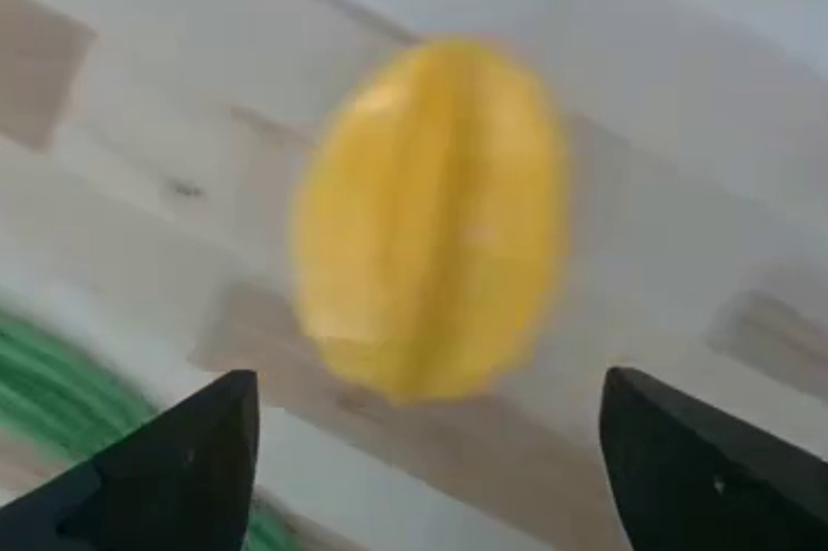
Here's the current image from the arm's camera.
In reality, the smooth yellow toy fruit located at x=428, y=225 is 2.9 inches wide.
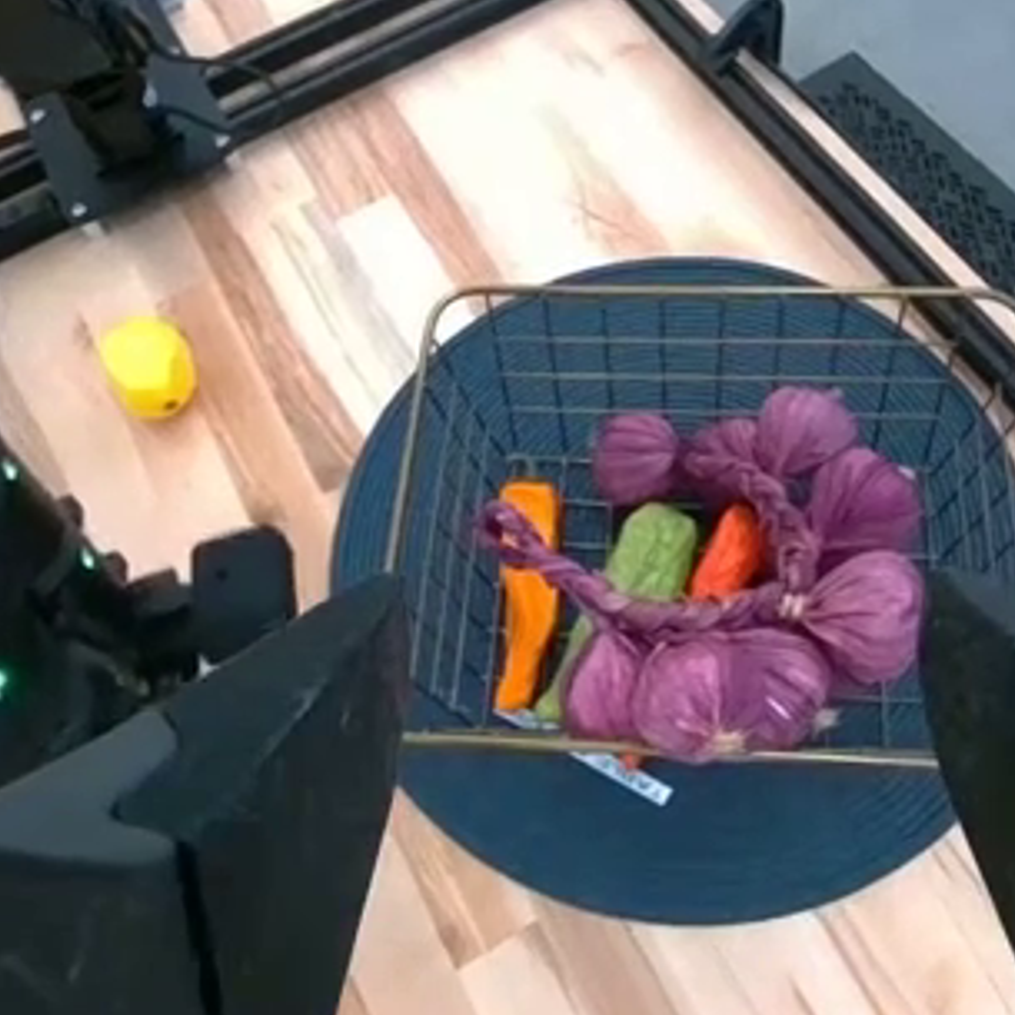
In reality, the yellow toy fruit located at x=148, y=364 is 1.9 inches wide.
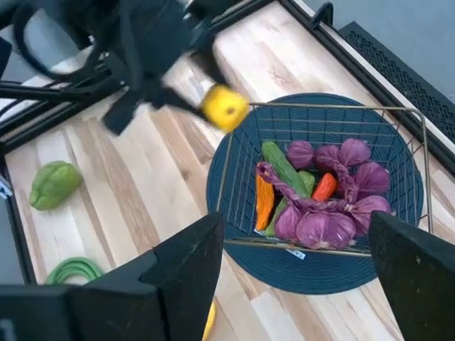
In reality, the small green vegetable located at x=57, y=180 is 2.7 inches wide.
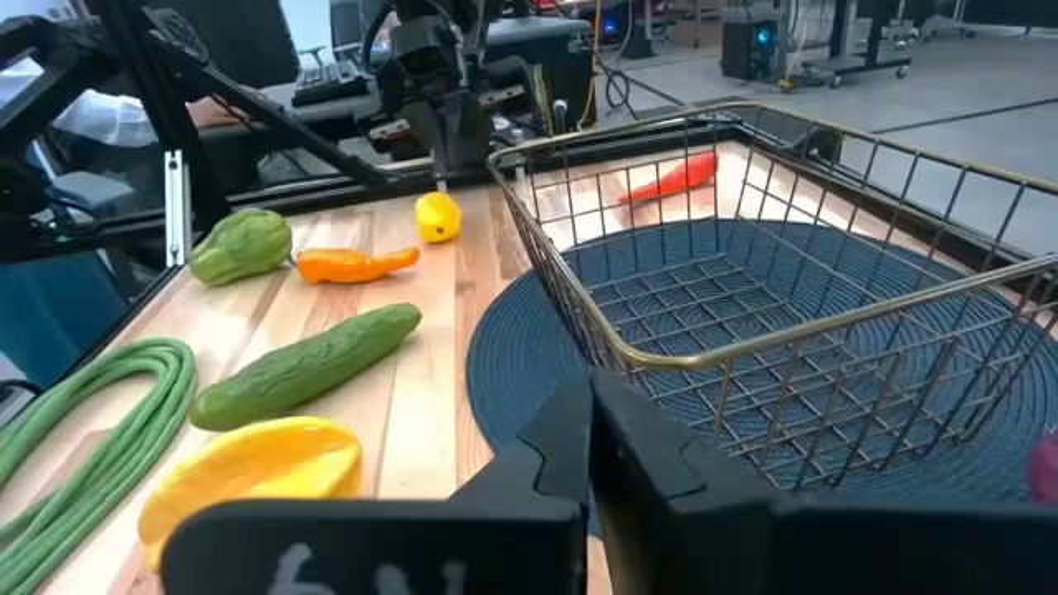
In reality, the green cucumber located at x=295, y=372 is 1.5 inches wide.
